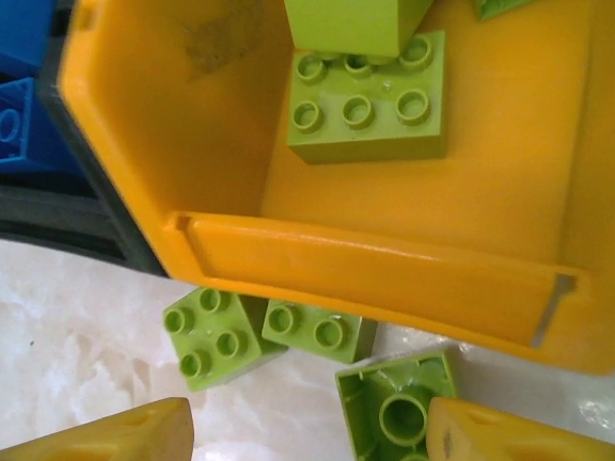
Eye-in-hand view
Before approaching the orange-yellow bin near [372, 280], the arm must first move 0.6 inches right and 0.9 inches up.
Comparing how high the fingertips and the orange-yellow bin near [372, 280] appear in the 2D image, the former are lower.
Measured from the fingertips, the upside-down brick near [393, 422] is 1.3 inches away.
